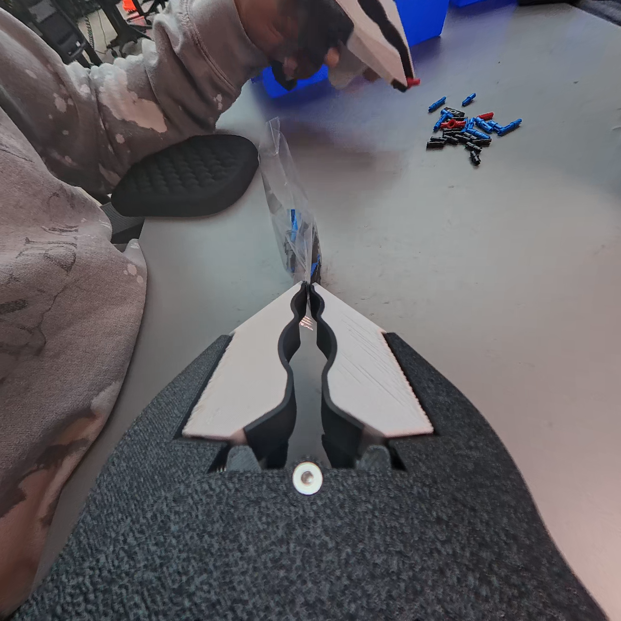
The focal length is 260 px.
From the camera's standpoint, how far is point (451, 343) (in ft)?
0.556

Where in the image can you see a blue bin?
(310, 81)

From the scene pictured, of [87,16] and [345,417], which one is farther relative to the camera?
[87,16]

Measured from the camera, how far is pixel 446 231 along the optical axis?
21.3 cm

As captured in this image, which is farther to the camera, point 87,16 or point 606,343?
point 87,16

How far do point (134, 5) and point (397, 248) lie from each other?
5.774 m

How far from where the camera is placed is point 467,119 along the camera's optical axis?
0.271 meters

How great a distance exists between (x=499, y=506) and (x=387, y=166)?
0.945 feet

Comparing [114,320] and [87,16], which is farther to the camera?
[87,16]

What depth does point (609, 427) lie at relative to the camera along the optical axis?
5.22 inches

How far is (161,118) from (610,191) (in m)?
0.448

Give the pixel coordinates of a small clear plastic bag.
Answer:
(292, 222)

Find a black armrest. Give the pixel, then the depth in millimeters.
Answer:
[184,174], 300 millimeters

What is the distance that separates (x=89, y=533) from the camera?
0.155ft

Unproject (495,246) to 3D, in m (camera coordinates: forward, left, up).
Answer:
(0.197, -0.140, 0.048)

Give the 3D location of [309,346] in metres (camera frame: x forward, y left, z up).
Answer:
(0.188, 0.001, -0.026)

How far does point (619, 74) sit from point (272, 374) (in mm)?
452

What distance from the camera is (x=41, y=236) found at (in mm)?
188

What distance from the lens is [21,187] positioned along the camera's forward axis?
0.187m

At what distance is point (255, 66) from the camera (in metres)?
0.290
